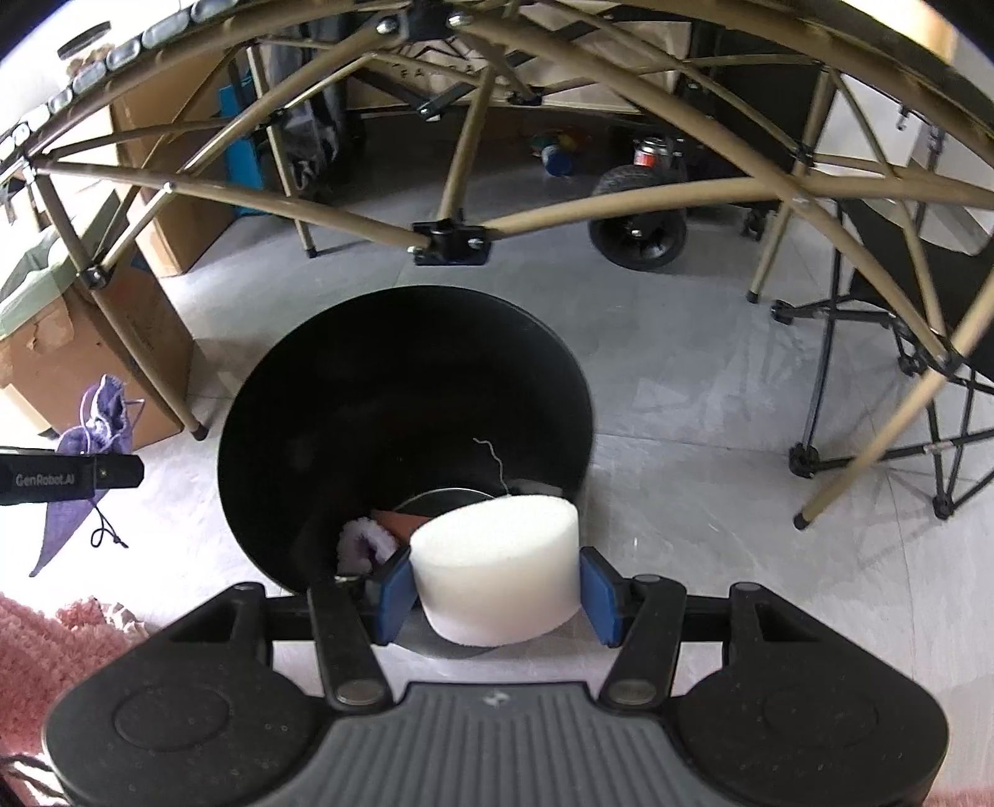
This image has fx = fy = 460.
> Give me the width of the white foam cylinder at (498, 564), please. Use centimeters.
About 4.4 centimeters
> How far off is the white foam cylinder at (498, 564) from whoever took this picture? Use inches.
About 4.5 inches
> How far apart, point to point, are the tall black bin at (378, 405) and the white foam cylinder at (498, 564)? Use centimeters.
About 28.8 centimeters
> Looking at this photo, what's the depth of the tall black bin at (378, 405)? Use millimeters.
About 376 millimeters
